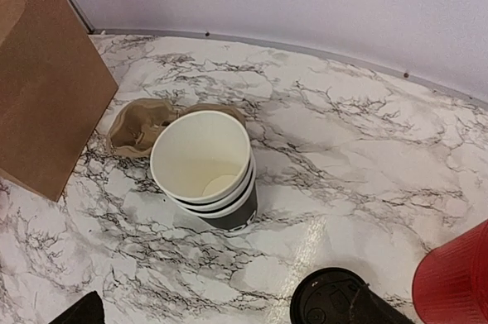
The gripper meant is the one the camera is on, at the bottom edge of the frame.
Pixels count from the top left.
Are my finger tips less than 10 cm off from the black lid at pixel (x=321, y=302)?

no

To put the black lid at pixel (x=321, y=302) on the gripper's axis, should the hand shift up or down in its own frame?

Move down.

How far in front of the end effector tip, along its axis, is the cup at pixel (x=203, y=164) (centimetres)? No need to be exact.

Roughly 22 cm ahead of the tips.

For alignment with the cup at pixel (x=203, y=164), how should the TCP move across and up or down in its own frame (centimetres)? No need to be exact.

It's 2 cm left and 4 cm down in the gripper's frame.

